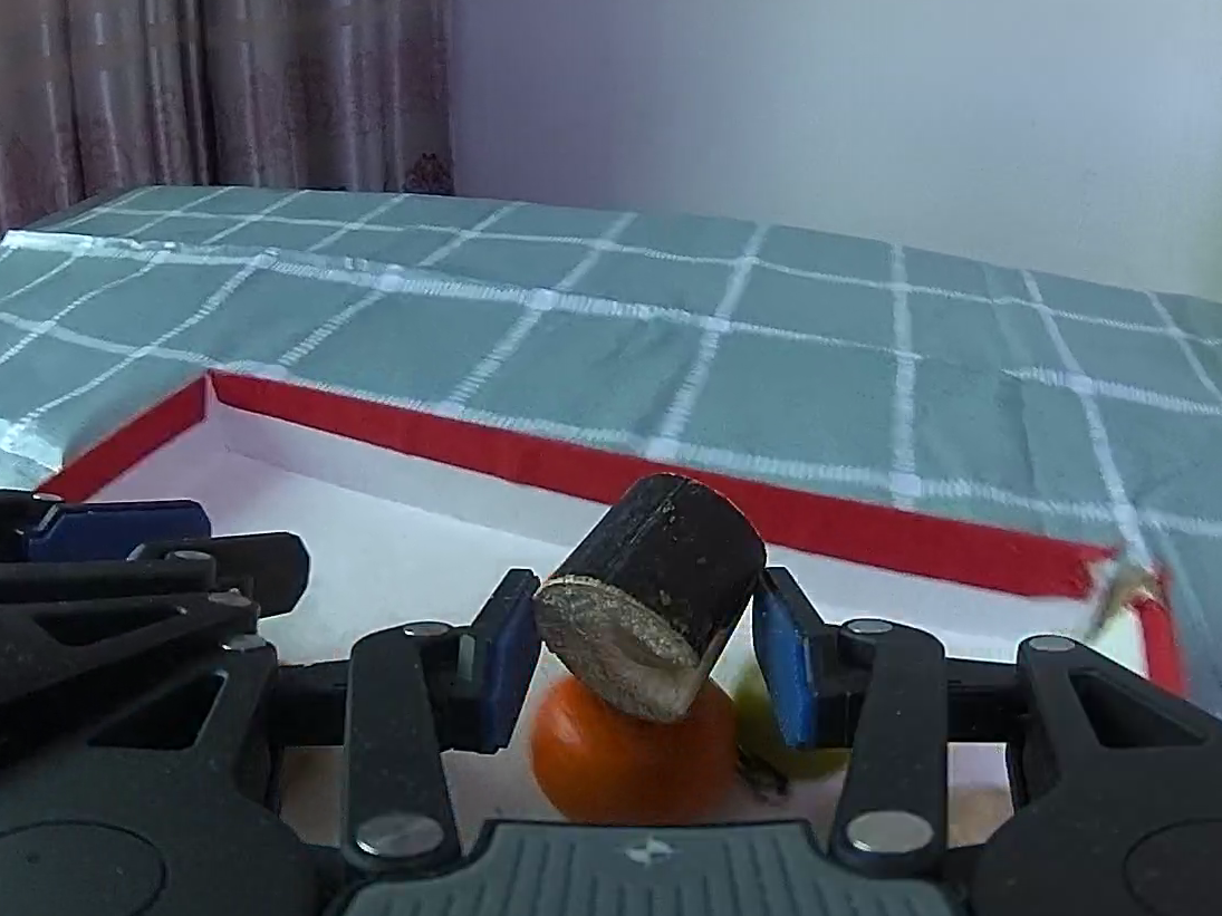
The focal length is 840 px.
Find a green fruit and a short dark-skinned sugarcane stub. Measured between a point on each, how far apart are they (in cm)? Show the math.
Green fruit: pixel (751, 726), depth ≈ 17.1 cm
Short dark-skinned sugarcane stub: pixel (640, 610), depth ≈ 12.3 cm
Gap across the image ≈ 4.7 cm
Depth gap = 17.1 - 12.3 = 4.8 cm
Straight-line distance = √(gap across the image² + depth gap²) = √(4.7² + 4.8²) = 6.7 cm
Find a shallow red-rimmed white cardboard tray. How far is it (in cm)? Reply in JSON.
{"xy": [410, 510], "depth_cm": 27.0}
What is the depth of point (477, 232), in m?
0.53
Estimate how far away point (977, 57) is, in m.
0.88
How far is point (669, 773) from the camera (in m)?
0.16
